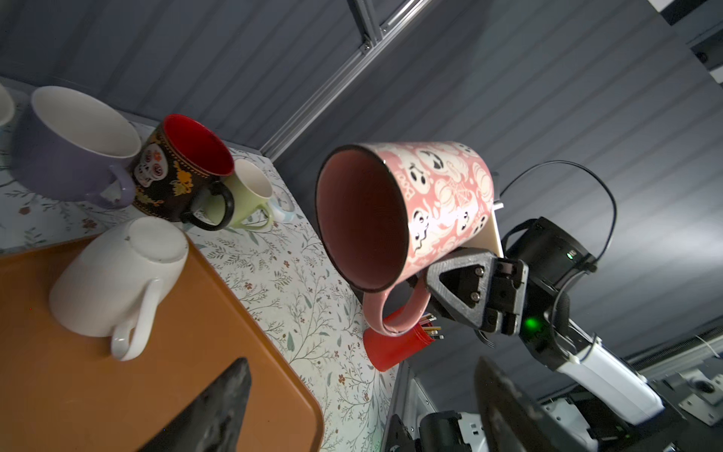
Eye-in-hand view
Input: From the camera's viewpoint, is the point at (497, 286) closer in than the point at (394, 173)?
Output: no
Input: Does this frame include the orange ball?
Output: no
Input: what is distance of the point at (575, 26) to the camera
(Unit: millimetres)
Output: The camera is 585 mm from the point at (575, 26).
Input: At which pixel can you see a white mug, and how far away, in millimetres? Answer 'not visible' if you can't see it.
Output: (117, 274), 221 mm
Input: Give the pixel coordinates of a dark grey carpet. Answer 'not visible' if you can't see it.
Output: not visible
